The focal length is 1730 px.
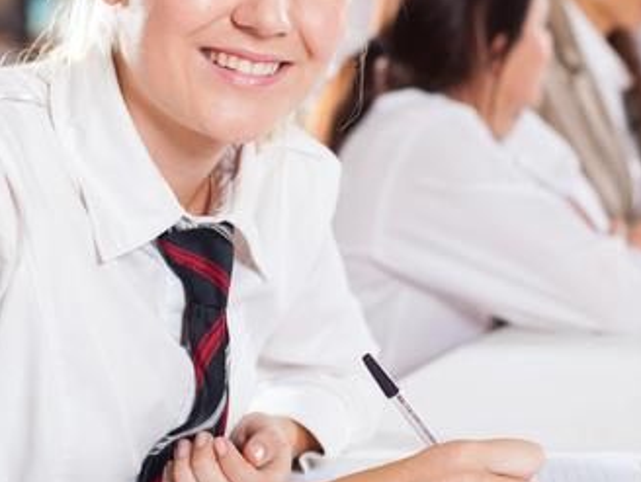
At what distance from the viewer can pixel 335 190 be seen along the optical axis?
5.14ft

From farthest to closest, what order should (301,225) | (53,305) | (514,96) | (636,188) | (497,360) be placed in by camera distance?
1. (636,188)
2. (514,96)
3. (497,360)
4. (301,225)
5. (53,305)

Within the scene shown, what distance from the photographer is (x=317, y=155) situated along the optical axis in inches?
61.1

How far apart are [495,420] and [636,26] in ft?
5.53

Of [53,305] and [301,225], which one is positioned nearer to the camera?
[53,305]

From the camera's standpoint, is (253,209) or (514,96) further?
(514,96)

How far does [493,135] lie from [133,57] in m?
1.14

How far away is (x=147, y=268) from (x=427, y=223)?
0.88 metres

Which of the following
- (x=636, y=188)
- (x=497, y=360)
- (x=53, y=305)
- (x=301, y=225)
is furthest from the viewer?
(x=636, y=188)

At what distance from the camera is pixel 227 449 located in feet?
4.29

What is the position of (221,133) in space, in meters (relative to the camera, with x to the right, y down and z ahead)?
(-0.08, -0.08, 1.33)

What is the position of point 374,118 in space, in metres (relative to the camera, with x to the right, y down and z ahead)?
(0.07, -0.16, 2.24)

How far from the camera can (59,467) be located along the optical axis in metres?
1.29

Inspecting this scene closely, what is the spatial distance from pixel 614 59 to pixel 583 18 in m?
0.12

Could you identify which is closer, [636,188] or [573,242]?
[573,242]

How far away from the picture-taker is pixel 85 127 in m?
1.31

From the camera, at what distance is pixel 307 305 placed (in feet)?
5.10

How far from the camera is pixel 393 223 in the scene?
218 cm

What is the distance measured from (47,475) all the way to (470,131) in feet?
3.34

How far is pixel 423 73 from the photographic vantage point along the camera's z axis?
92.5 inches

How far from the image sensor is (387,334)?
7.22ft

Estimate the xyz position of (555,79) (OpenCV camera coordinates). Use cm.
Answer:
(40, -27, 292)

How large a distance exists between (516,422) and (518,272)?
0.59m
